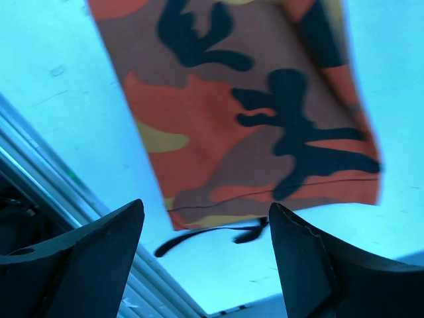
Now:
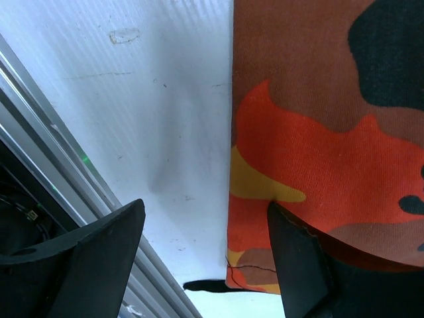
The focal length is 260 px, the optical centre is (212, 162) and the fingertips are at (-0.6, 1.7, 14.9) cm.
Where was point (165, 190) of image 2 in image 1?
[111, 163]
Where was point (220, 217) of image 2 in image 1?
[149, 172]
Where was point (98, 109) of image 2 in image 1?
[57, 118]
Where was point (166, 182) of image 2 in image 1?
[109, 154]
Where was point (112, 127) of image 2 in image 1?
[67, 128]
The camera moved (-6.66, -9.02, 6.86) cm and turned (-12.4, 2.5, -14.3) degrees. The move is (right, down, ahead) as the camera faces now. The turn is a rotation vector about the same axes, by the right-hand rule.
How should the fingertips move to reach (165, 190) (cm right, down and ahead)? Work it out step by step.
In image 1: (111, 163)
Lens distortion: small
With the camera's turn undone = (111, 163) rotated by (12.4, -2.5, 14.3) degrees = (104, 78)
Shift in y = 78 - 190 = -112 px
Pixels from centre = 78 - 162 = -84 px
Depth = (focal length * move down - pixels from centre * move ahead) / shift = (260 * (-9.02) - (-84) * 6.86) / (-112) = (-2345.2 - (-576.24)) / (-112) = -1768.96 / (-112) = 15.8 cm
Right of the camera = (x - centre x) * depth / focal length = (165 - 212) * 15.8 / 260 = -2.9 cm
Down from the camera = (y - centre y) * depth / focal length = (190 - 162) * 15.8 / 260 = 1.7 cm
From the fingertips = (right, down, depth) - fingertips = (-2.9, 1.7, 15.8) - (-0.6, 1.7, 14.9) = (-2.3, 0.0, 0.9) cm
Between the fingers? maybe
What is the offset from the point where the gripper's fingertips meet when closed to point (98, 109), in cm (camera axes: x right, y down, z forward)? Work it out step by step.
In image 1: (57, 118)
Lens distortion: small
With the camera's turn undone = (57, 118) rotated by (12.4, -2.5, 14.3) degrees = (53, 11)
Shift in y = 11 - 109 = -98 px
Pixels from centre = 11 - 162 = -151 px
Depth = (focal length * move down - pixels from centre * move ahead) / shift = (260 * (-9.02) - (-151) * 6.86) / (-98) = (-2345.2 - (-1035.86)) / (-98) = -1309.34 / (-98) = 13.4 cm
Right of the camera = (x - centre x) * depth / focal length = (98 - 212) * 13.4 / 260 = -5.9 cm
Down from the camera = (y - centre y) * depth / focal length = (109 - 162) * 13.4 / 260 = -2.7 cm
From the fingertips = (right, down, depth) - fingertips = (-5.9, -2.7, 13.4) - (-0.6, 1.7, 14.9) = (-5.3, -4.4, -1.5) cm
Between the fingers? no
